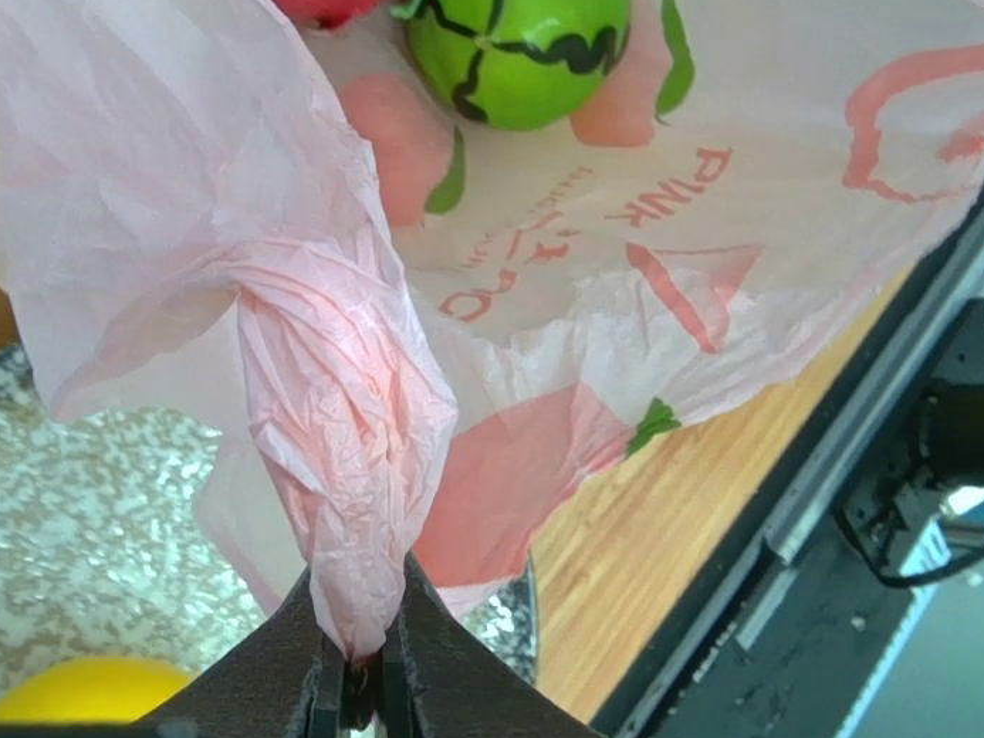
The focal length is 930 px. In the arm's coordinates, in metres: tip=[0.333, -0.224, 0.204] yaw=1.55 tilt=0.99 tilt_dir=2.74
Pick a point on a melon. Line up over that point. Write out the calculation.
Melon: pixel (521, 12)
Spot straight below the gripper: (97, 504)
Error right in the image ≈ 0.125 m
Error up in the image ≈ 0.172 m
Image right, in the arm's axes = (cos(yaw), sin(yaw)) = (cos(1.55), sin(1.55)) = (0.021, 1.000)
Image up, in the arm's axes = (-sin(yaw), cos(yaw)) = (-1.000, 0.021)
Move = error right × image right + error up × image up = 0.125 × (0.021, 1.000) + 0.172 × (-1.000, 0.021) = (-0.169, 0.129) m
Goal = tip + move = (0.333, -0.224) + (-0.169, 0.129) = (0.164, -0.095) m
Distance to move = √((-0.169)² + 0.129²) = 0.213 m
Lined up to begin with (within 0.02 m)? 0.213 ≥ 0.02, so no
